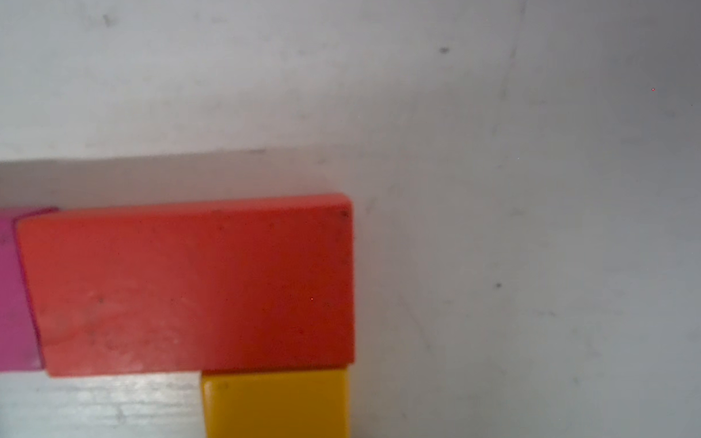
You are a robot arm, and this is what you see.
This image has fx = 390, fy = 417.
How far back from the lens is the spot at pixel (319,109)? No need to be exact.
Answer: 79 millimetres.
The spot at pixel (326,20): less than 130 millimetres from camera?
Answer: Yes.
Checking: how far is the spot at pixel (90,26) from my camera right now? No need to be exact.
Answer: 69 millimetres.
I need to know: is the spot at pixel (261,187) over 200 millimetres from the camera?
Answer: No.
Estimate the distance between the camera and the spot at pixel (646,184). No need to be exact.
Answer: 91 millimetres.
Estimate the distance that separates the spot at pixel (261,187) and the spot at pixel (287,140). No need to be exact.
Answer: 10 millimetres.
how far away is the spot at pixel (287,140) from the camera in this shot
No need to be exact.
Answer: 79 millimetres.
